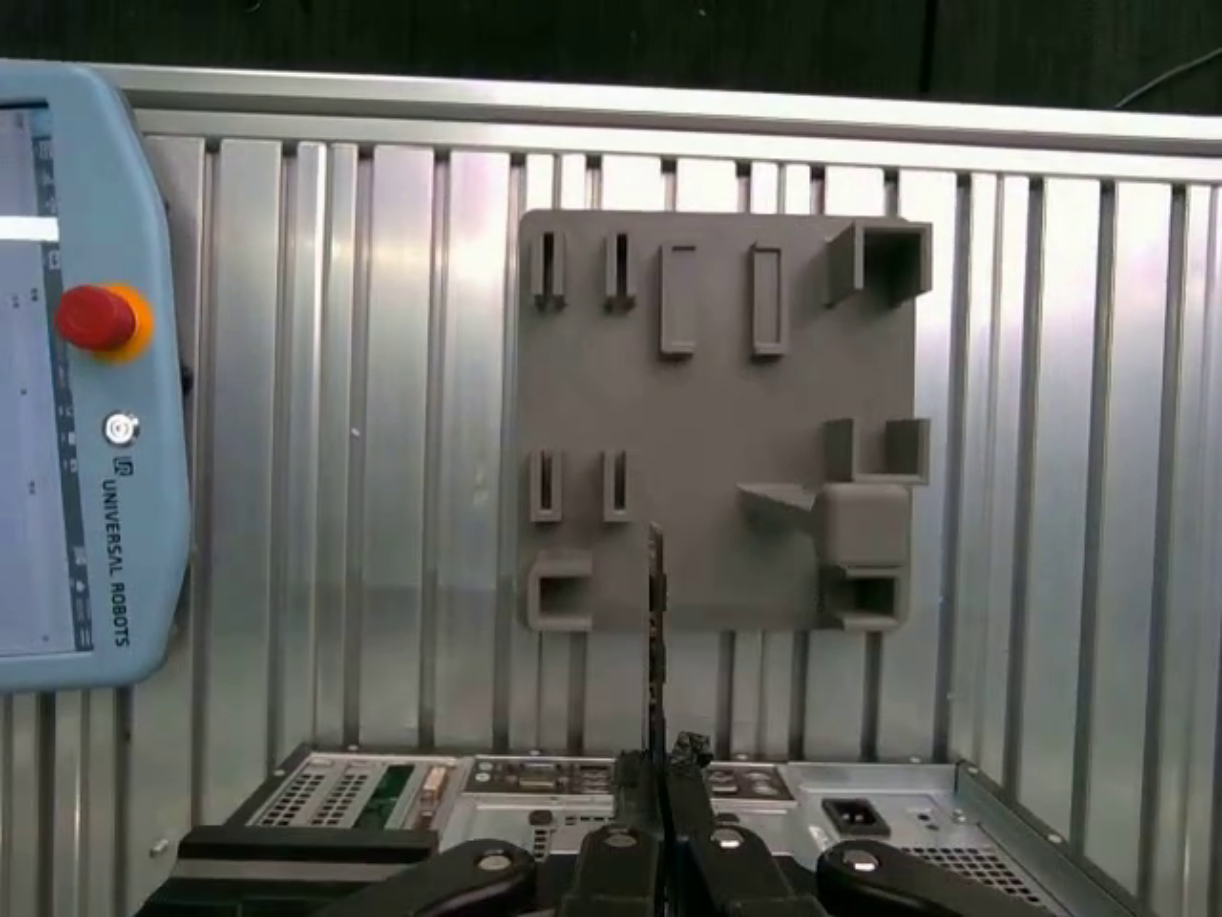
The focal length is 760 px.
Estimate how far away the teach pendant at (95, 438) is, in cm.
35.8
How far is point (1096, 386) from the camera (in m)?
0.41
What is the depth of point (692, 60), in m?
1.20
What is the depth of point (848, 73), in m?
1.21
